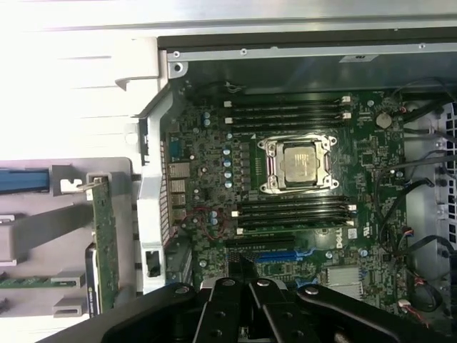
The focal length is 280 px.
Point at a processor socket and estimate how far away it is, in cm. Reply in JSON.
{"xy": [297, 158], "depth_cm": 35.3}
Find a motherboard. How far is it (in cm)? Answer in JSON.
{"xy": [272, 173], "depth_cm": 35.6}
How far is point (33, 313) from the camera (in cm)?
36.9
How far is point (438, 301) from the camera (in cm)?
35.8
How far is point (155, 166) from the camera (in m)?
0.221
